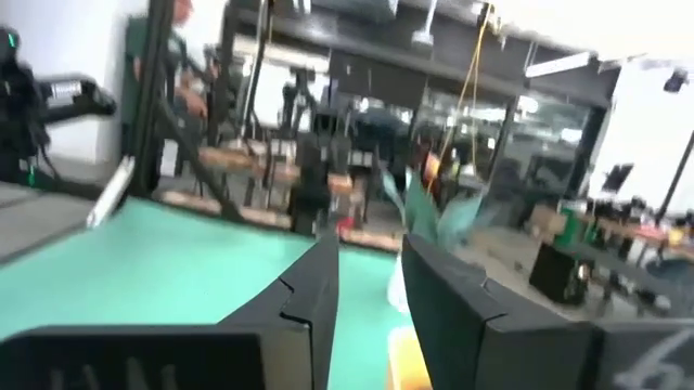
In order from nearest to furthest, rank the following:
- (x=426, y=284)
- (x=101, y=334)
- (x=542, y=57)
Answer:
(x=101, y=334), (x=426, y=284), (x=542, y=57)

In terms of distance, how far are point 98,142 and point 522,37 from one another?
4.65 metres

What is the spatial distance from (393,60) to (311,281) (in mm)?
4025

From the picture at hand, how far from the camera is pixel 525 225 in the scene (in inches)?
178.49

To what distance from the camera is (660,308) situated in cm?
265.6

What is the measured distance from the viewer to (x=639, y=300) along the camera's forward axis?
287.0 cm

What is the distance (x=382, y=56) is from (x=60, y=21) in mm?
3025

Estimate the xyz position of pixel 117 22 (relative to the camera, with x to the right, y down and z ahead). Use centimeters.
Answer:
(-207.0, -157.5, 317.9)

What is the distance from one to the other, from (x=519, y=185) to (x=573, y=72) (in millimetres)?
1499

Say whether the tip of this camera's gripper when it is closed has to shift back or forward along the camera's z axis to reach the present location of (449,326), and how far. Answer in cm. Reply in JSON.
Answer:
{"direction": "back", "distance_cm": 3.8}

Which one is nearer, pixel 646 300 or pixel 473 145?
pixel 646 300

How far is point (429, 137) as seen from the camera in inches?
160.61

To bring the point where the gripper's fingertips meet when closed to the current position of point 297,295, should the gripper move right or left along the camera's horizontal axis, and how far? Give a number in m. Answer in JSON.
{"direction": "left", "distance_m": 0.020}

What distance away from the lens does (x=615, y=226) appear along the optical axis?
118.33 inches

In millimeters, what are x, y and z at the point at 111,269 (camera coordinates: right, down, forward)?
(-327, 105, 490)

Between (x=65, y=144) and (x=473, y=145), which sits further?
(x=473, y=145)

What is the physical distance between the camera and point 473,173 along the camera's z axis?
416.2 cm

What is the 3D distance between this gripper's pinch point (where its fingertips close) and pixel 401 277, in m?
0.50

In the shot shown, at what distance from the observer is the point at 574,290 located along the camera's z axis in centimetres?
303.1

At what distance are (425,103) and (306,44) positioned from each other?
1449 millimetres

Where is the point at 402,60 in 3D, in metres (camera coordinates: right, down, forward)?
(0.630, -1.457, 3.802)

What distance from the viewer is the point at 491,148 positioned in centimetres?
425.3

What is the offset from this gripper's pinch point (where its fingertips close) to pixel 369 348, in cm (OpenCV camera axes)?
(2.1, 17.9, 34.2)

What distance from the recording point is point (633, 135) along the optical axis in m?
3.91

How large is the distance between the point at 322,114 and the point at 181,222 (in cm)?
36.9

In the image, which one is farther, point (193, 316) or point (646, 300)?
point (646, 300)

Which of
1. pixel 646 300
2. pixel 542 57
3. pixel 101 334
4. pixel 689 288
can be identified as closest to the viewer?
pixel 101 334
